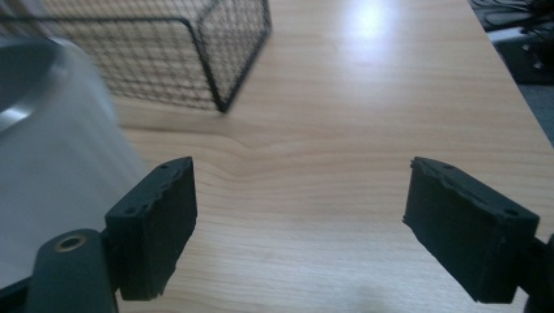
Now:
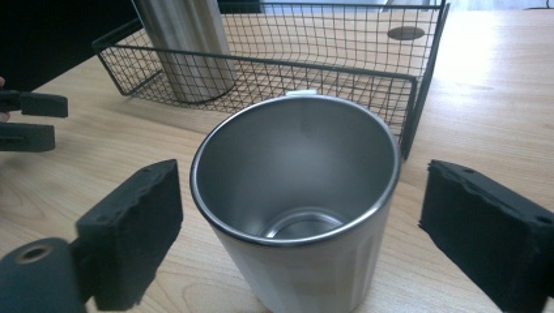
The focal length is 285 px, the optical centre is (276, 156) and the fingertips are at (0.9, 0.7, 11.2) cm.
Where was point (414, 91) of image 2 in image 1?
[200, 39]
